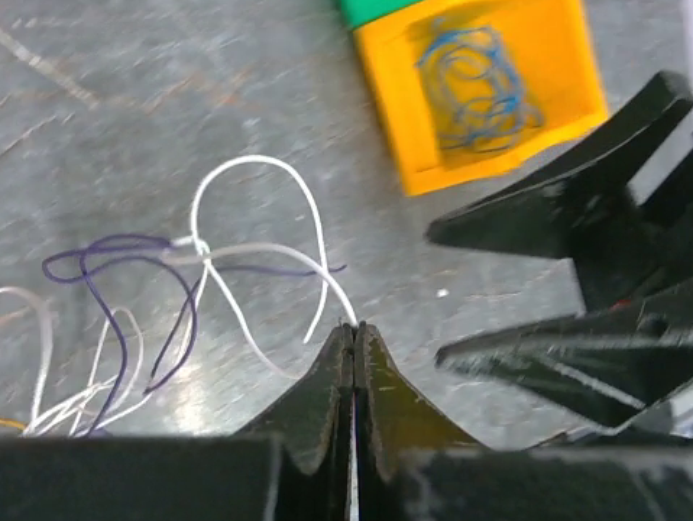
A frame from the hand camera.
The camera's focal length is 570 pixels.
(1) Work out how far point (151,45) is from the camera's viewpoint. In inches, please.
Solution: The depth is 13 in.
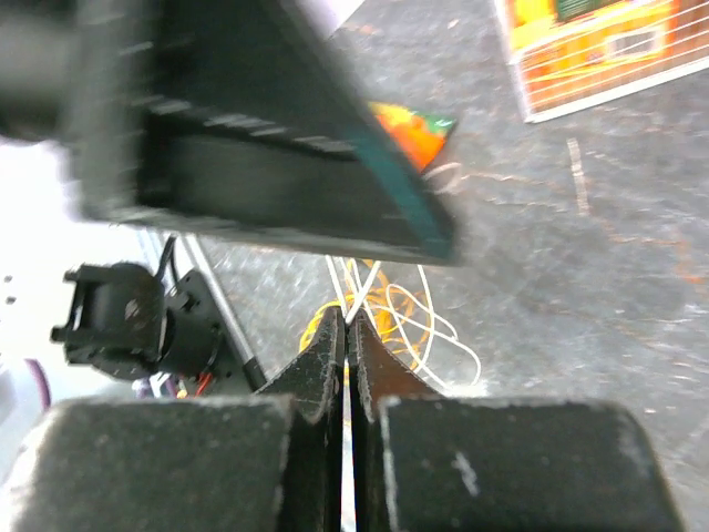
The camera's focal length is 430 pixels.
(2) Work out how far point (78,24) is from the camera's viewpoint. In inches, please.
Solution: The depth is 4 in.
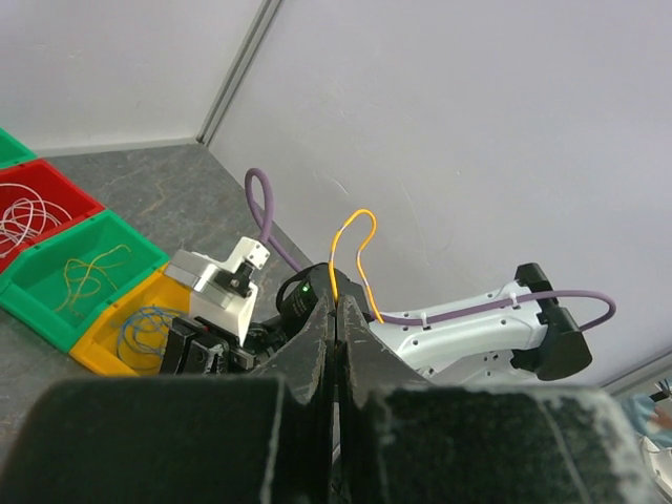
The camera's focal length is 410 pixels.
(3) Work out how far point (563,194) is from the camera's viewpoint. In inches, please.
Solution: The depth is 28 in.
